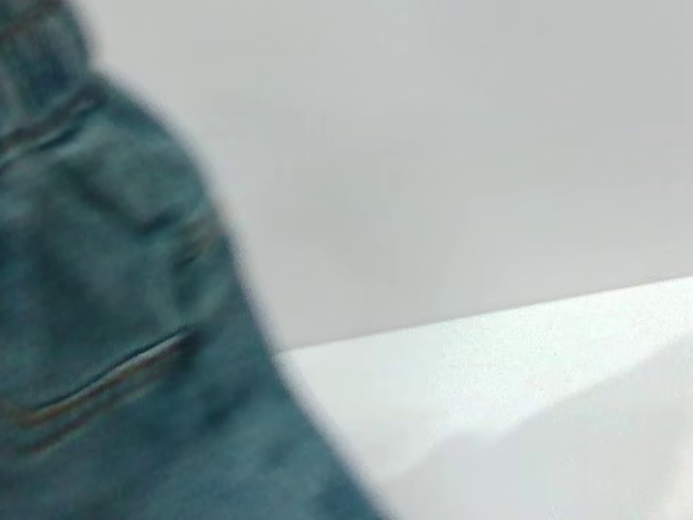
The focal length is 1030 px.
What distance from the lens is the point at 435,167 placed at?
0.416 meters

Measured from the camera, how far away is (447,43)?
0.371 meters

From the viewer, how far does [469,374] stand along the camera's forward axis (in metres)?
0.439

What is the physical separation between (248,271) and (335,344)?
0.194ft

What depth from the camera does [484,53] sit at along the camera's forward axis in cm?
36.8

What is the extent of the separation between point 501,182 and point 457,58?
5.9cm

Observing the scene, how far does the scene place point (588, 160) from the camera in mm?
384

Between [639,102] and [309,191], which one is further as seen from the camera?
[309,191]

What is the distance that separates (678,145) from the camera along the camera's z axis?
14.36 inches

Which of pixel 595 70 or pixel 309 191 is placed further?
pixel 309 191

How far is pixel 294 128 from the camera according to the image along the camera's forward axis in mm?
431

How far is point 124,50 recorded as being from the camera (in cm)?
43.7

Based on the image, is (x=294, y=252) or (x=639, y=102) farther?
(x=294, y=252)

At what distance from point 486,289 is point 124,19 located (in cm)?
19.3

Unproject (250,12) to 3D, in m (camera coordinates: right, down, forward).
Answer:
(-0.037, -0.096, 0.396)

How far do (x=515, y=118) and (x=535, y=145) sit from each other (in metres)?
0.014

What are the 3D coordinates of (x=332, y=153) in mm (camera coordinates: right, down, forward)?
(-6, -45, 433)

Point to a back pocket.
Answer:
(89, 379)
